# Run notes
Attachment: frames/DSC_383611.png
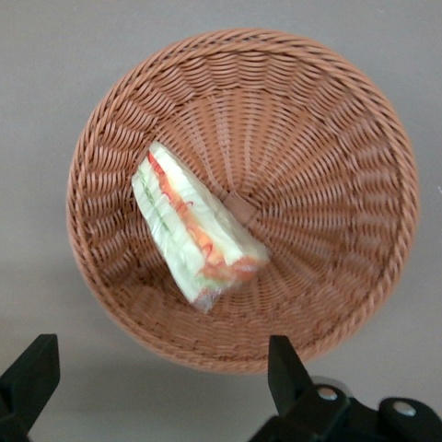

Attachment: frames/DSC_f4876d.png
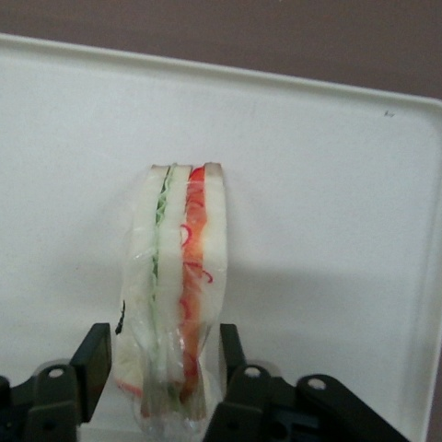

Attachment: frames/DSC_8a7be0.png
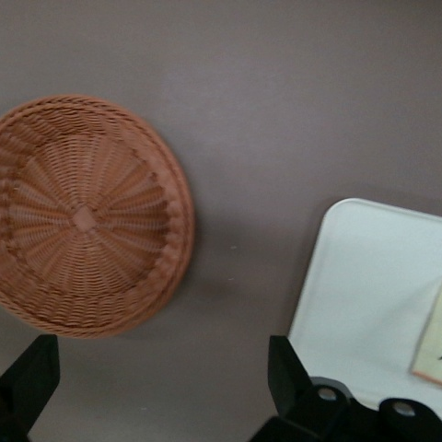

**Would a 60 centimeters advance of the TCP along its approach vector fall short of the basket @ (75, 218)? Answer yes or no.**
No

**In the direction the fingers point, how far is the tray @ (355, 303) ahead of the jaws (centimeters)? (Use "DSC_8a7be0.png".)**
28.4 centimeters

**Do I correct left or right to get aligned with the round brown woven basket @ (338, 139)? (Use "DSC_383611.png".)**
Right

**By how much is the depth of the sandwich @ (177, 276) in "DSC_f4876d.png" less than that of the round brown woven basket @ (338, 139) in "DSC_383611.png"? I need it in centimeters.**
15.3 centimeters

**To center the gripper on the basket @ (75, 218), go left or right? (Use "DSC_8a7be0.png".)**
Left

